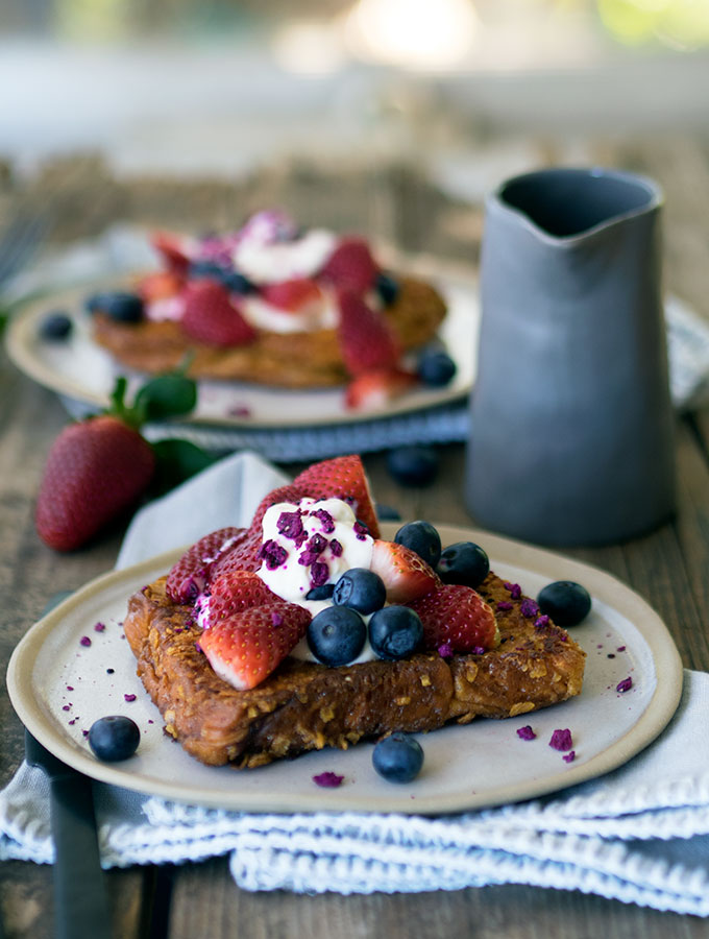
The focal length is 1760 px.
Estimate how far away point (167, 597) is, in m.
0.524
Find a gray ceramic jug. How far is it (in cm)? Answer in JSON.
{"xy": [572, 360], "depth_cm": 58.1}
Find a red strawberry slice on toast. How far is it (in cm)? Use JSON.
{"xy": [253, 642], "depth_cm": 47.1}
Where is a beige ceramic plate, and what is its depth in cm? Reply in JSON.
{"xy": [450, 750], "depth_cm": 47.4}
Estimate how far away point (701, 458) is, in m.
0.679
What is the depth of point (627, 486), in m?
0.598
